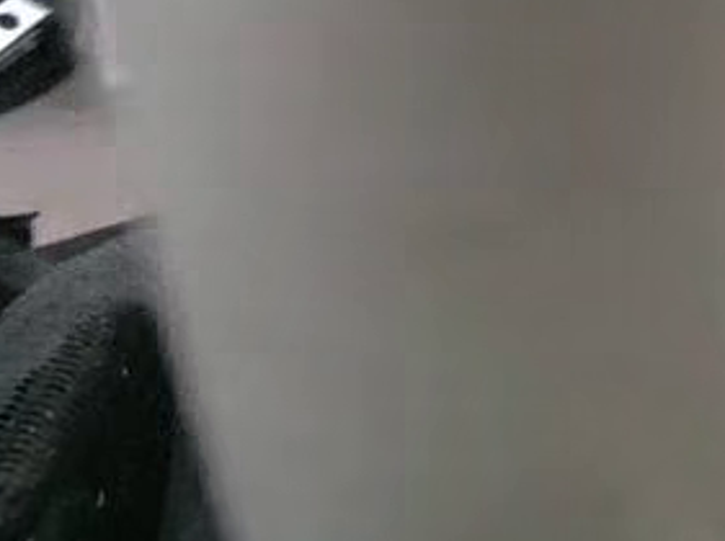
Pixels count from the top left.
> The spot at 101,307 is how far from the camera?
approx. 7.7 cm
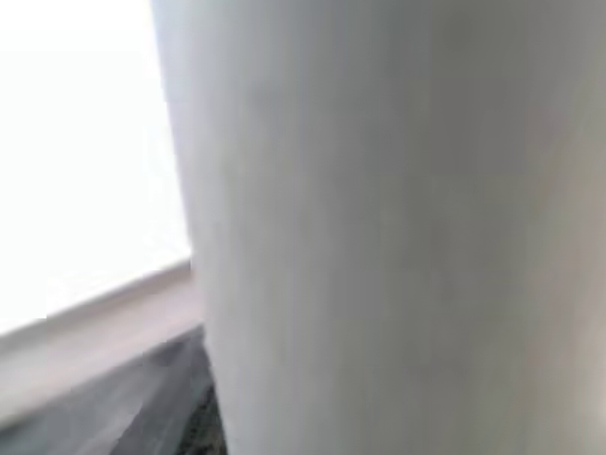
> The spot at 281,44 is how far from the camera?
approx. 5.1 cm
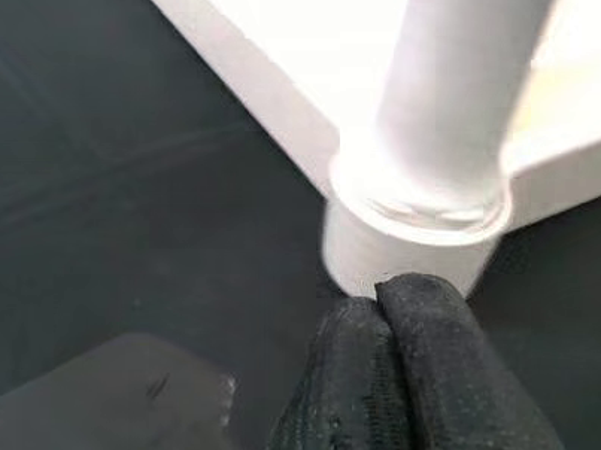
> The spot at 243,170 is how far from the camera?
approx. 22.4 cm
